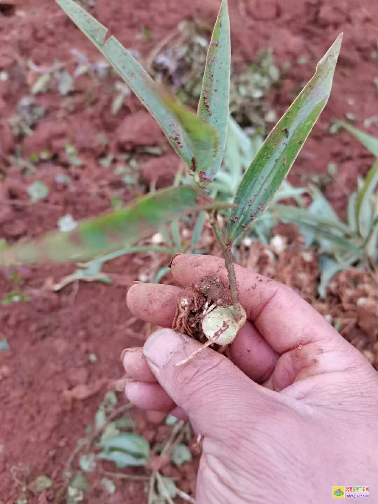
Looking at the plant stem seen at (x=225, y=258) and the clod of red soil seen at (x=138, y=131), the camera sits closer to the plant stem.
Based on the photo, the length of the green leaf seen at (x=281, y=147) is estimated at 0.096 m.
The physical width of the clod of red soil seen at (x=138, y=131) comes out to 0.039 m.
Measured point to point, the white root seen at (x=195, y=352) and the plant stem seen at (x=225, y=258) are 0.047 m apart.
